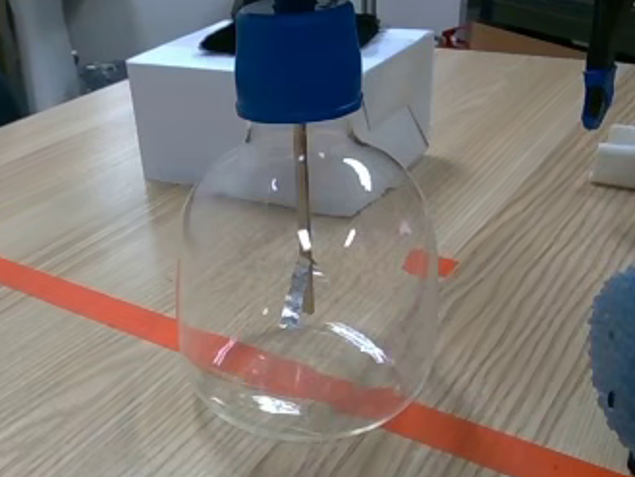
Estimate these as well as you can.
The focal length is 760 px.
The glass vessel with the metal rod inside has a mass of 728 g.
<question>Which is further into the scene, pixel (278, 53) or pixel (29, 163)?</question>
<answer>I think pixel (29, 163).</answer>
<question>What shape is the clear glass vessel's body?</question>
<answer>Rounded, like a bulb</answer>
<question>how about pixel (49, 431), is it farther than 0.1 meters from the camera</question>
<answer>yes</answer>
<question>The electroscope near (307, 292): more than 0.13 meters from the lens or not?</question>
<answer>yes</answer>
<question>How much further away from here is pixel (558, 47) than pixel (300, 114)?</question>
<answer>0.861 meters behind.</answer>
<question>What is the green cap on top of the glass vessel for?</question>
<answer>The cap on the glass vessel is blue, not green, and it appears to close the top and hold the rod in place.</answer>
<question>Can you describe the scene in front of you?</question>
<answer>A clear glass vessel with a rod and a strip of foil hanging inside it stands on a light wood-grain table. An orange-red strip runs across the tabletop, and a white box sits behind the vessel. Part of a fuzzy blue-grey object shows at the right edge.</answer>
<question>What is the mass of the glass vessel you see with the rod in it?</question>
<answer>728 g</answer>
